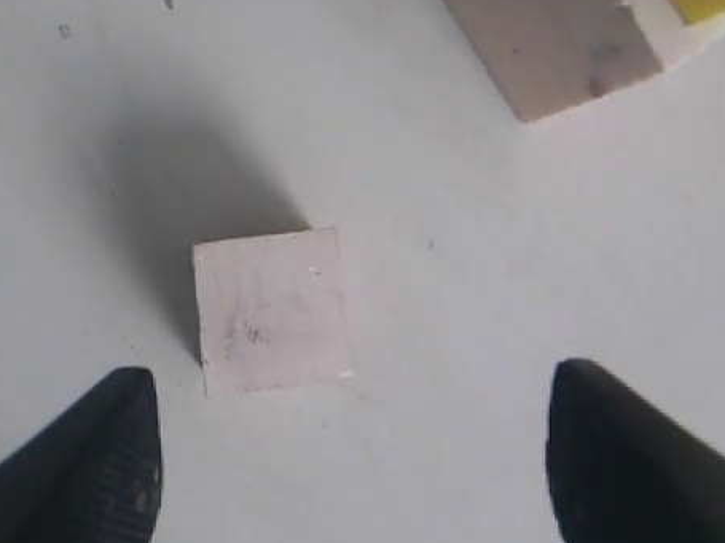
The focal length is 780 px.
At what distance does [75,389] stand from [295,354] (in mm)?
73

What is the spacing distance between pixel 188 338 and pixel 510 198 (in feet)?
0.368

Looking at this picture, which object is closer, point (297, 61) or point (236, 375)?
point (236, 375)

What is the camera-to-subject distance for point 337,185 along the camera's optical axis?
246 mm

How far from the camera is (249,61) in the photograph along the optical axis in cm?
23.9

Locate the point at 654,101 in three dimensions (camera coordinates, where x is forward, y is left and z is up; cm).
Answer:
(26.7, -9.9, 5.8)

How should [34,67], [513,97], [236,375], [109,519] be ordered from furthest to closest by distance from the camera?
[513,97] > [34,67] > [236,375] > [109,519]

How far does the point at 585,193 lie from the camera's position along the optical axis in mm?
264

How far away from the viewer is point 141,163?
0.234 m

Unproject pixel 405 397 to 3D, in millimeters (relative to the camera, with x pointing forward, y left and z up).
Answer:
(254, -14, -40)

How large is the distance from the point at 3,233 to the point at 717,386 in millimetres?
236

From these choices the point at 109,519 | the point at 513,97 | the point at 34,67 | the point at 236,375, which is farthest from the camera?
the point at 513,97

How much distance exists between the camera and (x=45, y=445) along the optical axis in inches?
3.65

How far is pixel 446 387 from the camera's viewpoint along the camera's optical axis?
0.257m

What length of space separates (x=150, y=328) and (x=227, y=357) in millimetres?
45

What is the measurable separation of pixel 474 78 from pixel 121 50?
111 mm

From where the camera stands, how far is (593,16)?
189mm

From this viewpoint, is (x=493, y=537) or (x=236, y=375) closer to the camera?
(x=236, y=375)

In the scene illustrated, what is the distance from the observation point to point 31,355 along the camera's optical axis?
23.0 cm

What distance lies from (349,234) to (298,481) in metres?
0.077

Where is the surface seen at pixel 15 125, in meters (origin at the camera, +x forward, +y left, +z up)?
(0.226, 0.102, 0.043)

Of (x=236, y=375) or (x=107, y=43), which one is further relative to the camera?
(x=107, y=43)

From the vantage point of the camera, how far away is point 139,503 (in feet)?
0.361
